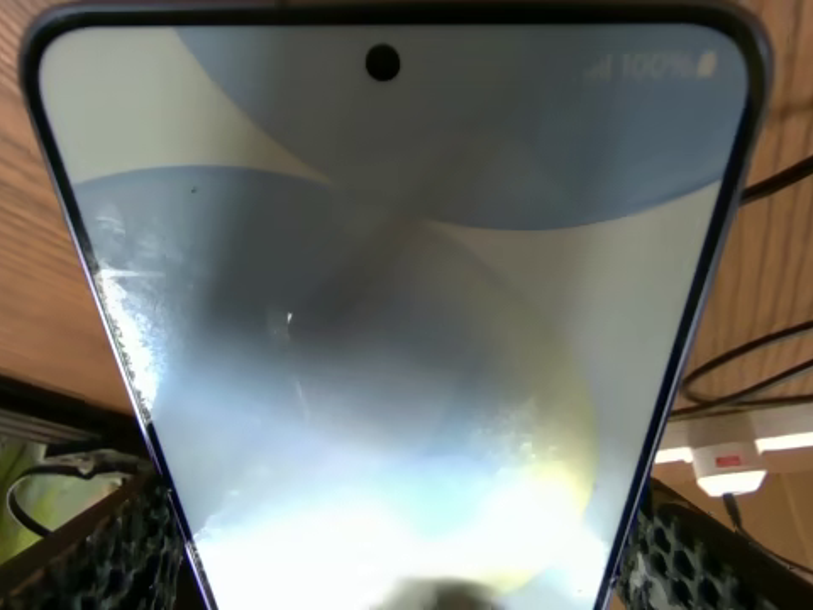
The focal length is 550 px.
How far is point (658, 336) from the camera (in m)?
0.072
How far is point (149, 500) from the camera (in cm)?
8.1
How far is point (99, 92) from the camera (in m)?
0.060
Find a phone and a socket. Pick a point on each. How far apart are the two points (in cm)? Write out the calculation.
Phone: at (395, 305), depth ≈ 7.2 cm
Socket: at (732, 456), depth ≈ 43.0 cm
Difference in the image plane ≈ 28.1 cm
Depth difference = 43.0 - 7.2 = 35.8 cm
Straight-line distance = sqrt(difference in the image plane^2 + depth difference^2) = sqrt(28.1^2 + 35.8^2) = 45.5 cm
